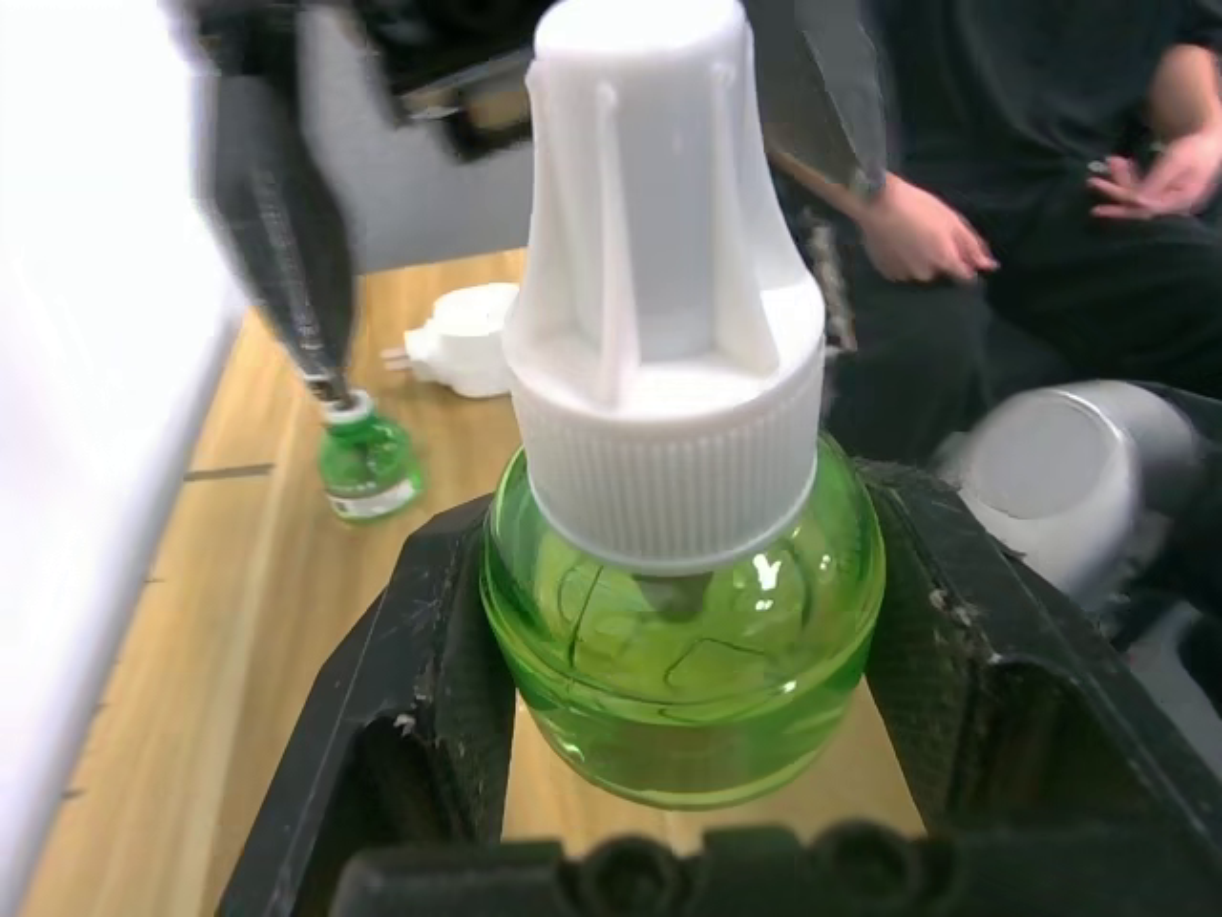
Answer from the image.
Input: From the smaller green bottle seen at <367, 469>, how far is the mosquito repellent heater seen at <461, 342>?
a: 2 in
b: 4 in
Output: b
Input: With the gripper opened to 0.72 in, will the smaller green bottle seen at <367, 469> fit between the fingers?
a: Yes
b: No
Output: b
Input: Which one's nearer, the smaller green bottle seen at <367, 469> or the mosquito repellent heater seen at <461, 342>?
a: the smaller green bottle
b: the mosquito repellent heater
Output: a
